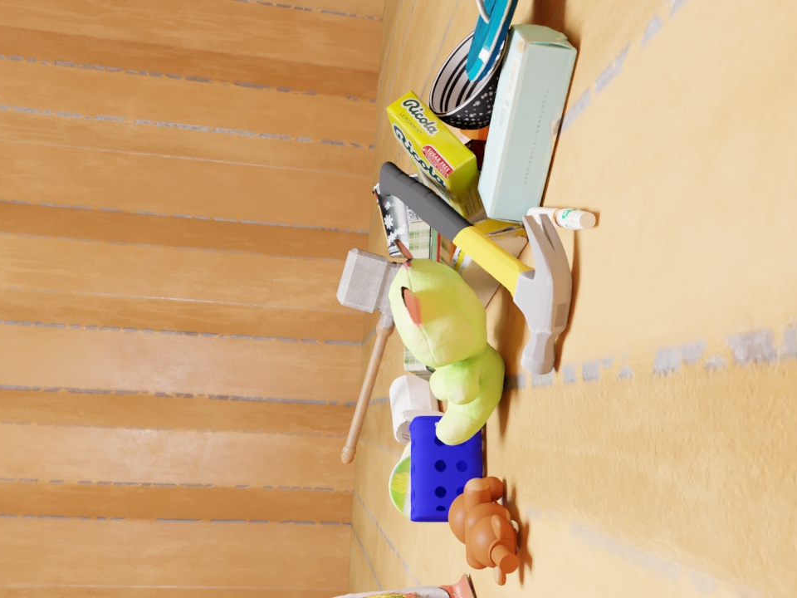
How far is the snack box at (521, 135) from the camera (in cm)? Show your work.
Opposite edges: (547, 27), (501, 220)
Physical size ≈ 18.9 cm
Apparent size = √((547 - 501)² + (220 - 27)²) = 198 px
Focal length ≈ 760 px
Distance = focal length × physical size / apparent size = 760 × 18.9 / 198 = 72.5 cm
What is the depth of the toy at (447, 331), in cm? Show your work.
Opposite edges: (402, 243), (475, 434)
Physical size ≈ 21.6 cm
Apparent size = √((475 - 402)² + (434 - 243)²) = 204 px
Distance = focal length × physical size / apparent size = 760 × 21.6 / 204 = 80.5 cm
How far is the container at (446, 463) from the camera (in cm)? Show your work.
Opposite edges: (439, 416), (439, 522)
Physical size ≈ 12.5 cm
Apparent size = 522 - 416 = 106 px
Distance = focal length × physical size / apparent size = 760 × 12.5 / 106 = 89.6 cm
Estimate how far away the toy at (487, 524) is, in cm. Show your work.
Opposite edges: (471, 479), (502, 585)
Physical size ≈ 10.8 cm
Apparent size = √((502 - 471)² + (585 - 479)²) = 110 px
Distance = focal length × physical size / apparent size = 760 × 10.8 / 110 = 74.6 cm
